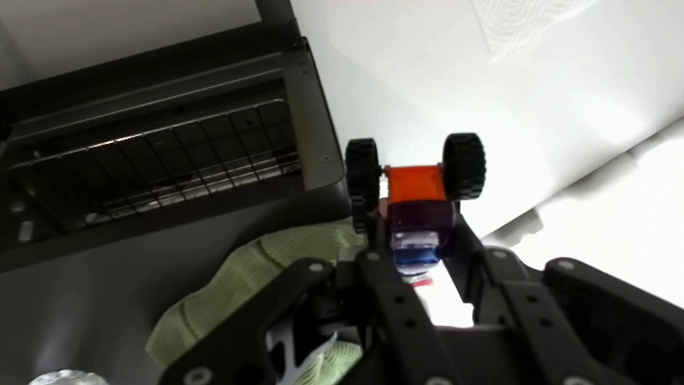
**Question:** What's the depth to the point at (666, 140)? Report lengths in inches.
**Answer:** 21.1 inches

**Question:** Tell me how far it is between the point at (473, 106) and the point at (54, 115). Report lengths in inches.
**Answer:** 16.9 inches

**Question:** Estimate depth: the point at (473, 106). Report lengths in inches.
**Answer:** 18.2 inches

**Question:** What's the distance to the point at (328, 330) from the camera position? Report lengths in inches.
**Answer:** 4.7 inches

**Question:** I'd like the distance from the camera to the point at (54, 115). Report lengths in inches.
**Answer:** 14.1 inches

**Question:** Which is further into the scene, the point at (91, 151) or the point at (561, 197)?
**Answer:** the point at (561, 197)

